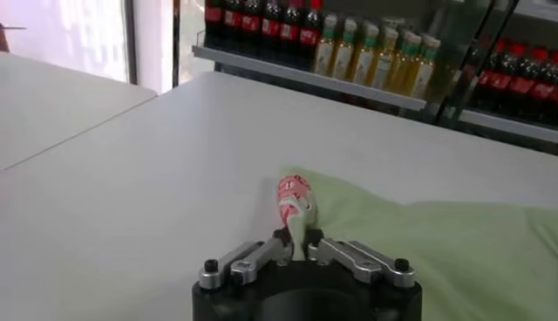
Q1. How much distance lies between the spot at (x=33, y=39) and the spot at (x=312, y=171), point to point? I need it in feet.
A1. 7.9

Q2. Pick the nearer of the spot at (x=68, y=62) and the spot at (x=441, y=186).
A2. spot at (x=441, y=186)

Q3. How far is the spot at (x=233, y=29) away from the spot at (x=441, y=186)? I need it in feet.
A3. 3.1

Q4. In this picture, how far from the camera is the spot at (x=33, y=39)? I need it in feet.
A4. 6.1

